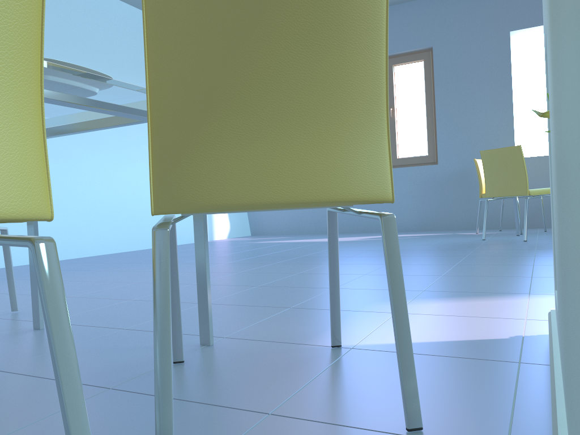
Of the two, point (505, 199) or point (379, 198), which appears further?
point (505, 199)

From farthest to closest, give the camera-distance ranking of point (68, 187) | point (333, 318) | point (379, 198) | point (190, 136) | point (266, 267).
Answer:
point (68, 187)
point (266, 267)
point (333, 318)
point (379, 198)
point (190, 136)

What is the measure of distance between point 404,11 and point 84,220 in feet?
13.0

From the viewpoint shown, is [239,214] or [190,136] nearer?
[190,136]

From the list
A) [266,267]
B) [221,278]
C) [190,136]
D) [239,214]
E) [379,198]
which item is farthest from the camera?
[239,214]

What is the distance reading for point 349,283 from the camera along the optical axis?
6.94 ft

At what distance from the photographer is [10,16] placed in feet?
1.52

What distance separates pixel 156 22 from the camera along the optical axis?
677mm

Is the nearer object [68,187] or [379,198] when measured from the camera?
[379,198]

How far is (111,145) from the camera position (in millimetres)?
4609

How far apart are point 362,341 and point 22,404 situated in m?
0.73

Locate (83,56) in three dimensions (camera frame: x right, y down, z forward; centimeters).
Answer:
(-185, -144, 449)

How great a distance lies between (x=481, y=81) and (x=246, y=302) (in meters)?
4.32

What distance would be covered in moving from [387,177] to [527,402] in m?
0.43

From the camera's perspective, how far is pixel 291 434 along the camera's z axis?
2.41ft

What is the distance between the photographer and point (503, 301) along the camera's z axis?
1.59 metres

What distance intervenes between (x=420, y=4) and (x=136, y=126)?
3.26m

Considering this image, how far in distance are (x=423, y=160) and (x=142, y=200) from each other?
3.00m

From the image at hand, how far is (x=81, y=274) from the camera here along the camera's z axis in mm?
2986

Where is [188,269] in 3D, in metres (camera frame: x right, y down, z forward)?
(-0.59, 0.31, 2.93)

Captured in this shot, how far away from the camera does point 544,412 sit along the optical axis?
0.76 meters

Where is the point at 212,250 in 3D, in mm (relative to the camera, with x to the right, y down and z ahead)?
(-677, 283, 4365)

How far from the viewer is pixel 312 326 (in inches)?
54.7
